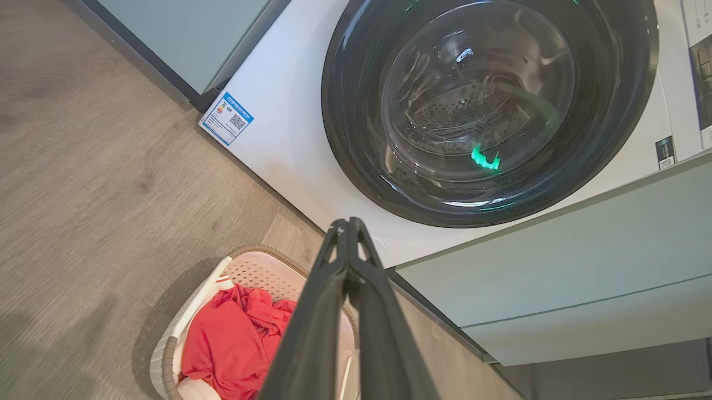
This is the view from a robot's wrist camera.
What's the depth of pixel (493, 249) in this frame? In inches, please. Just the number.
26.8

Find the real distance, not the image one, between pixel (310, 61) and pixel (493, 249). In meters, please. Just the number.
0.599

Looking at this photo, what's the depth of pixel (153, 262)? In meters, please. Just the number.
0.436

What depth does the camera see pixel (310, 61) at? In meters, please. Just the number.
0.445

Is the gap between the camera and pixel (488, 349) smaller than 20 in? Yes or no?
No

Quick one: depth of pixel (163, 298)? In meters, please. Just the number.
0.424

